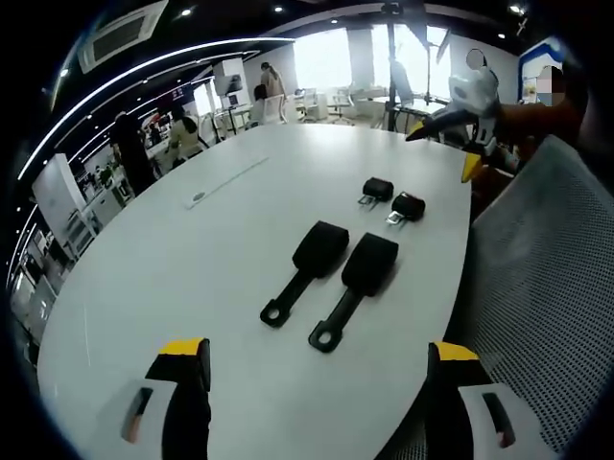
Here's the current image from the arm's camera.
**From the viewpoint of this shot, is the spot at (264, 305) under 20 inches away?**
Yes

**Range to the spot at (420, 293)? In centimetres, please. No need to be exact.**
Roughly 22 centimetres.

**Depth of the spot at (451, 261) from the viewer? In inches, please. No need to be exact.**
The spot at (451, 261) sits about 9 inches away.

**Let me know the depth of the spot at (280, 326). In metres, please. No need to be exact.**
0.21 metres from the camera.

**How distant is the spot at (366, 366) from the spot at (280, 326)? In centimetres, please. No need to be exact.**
About 10 centimetres.

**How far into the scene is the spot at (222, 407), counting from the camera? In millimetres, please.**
143 millimetres, roughly.

